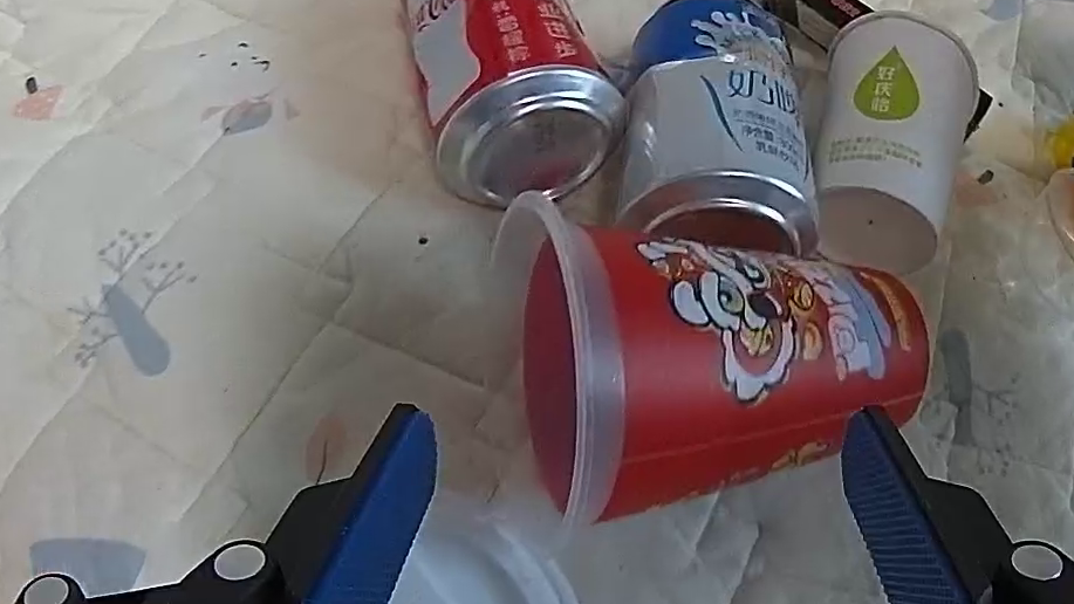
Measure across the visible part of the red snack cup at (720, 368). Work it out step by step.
True size ≈ 6.2 cm
Edges: (698, 496), (741, 250)
Size in pixels = sqrt((741 - 698)^2 + (496 - 250)^2) = 250 px
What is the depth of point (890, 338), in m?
0.191
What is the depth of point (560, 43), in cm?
22.2
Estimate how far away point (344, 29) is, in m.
0.289
